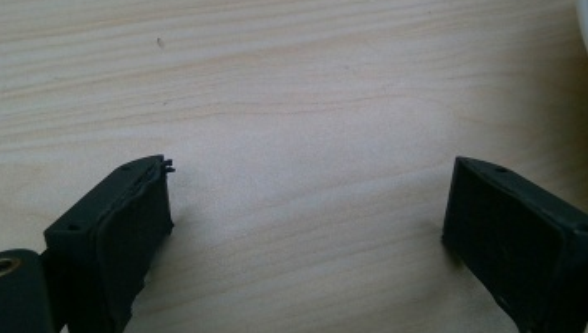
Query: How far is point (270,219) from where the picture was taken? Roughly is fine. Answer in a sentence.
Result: The distance between the lens and point (270,219) is 0.11m.
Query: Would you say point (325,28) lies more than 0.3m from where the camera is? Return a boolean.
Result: False
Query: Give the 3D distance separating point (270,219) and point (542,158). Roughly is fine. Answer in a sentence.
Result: Taking depth into account, point (270,219) and point (542,158) are 0.09m apart.
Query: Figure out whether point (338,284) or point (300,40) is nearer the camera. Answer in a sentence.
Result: Between point (300,40) and point (338,284), the lens is nearest to point (338,284).
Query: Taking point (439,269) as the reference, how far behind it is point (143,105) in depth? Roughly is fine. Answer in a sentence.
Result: The distance from the camera to point (143,105) exceeds that to point (439,269) by 0.02m.
